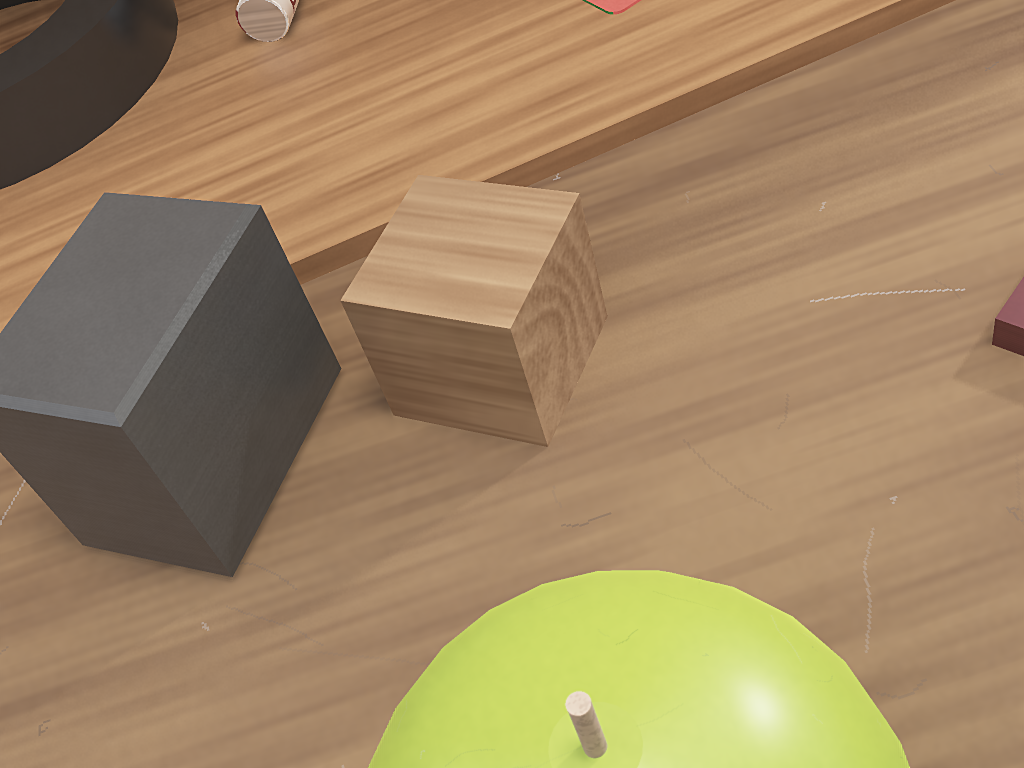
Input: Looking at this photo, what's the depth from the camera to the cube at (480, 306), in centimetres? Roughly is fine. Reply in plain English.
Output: The depth of the cube at (480, 306) is 21 cm.
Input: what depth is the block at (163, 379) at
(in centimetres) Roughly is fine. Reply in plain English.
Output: The image puts the block at (163, 379) at a depth of 20 cm.
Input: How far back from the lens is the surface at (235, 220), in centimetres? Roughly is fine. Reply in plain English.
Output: The camera is separated from the surface at (235, 220) by 22 cm.
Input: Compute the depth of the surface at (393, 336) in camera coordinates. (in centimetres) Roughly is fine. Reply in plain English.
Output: From the lens, the surface at (393, 336) is about 22 cm away.
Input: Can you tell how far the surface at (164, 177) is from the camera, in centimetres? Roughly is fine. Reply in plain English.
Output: Measured from the camera, the surface at (164, 177) is 30 cm away.
